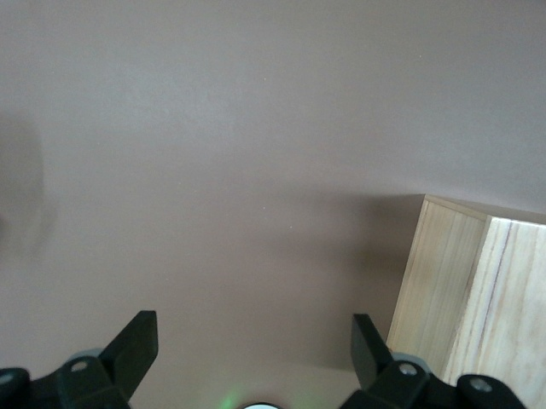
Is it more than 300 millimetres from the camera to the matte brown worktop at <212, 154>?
yes
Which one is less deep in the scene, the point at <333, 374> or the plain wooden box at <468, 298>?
the plain wooden box at <468, 298>
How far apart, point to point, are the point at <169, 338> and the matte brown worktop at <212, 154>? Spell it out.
four hundred eight millimetres
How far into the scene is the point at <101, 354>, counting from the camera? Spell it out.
one hundred twenty millimetres
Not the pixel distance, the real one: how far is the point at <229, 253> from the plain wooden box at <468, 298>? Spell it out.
four hundred twenty-five millimetres
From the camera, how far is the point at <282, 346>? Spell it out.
seven hundred fourteen millimetres
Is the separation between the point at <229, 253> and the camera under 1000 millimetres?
yes
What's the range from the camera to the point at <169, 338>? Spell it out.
seven hundred thirteen millimetres
